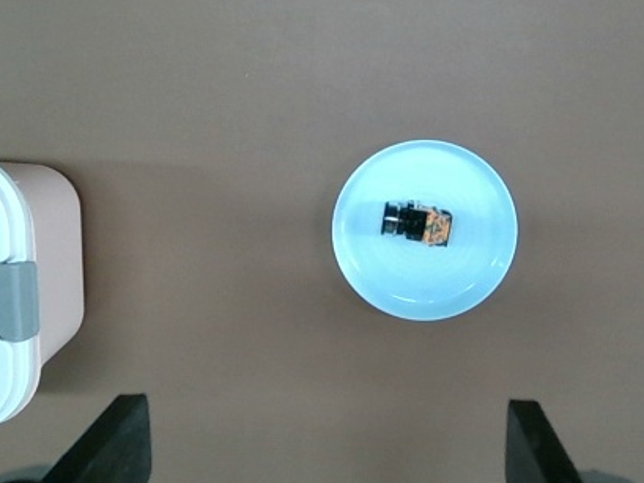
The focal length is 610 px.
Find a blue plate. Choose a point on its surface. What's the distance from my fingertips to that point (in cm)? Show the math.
Where the fingertips would meet: at (333, 414), depth ≈ 16.4 cm
Blue plate: at (413, 280), depth ≈ 63.3 cm
Ahead = object depth - fingertip depth = 63.3 - 16.4 = 46.9 cm
Right of the fingertips ≈ 5.1 cm
Down from the fingertips ≈ 3.1 cm
Distance = √(ahead² + right² + down²) = √(46.9² + 5.1² + 3.1²) = 47.3 cm
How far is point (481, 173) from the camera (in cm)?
61.1
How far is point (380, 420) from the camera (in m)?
0.66
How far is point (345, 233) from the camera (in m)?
0.62
